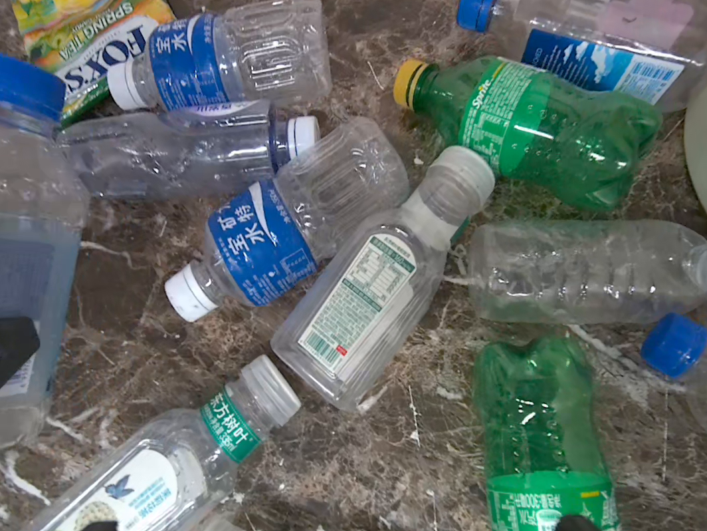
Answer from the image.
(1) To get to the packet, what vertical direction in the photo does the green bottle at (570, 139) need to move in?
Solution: Up.
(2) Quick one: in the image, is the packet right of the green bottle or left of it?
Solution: Left.
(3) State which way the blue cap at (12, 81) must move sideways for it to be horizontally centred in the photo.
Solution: Right.
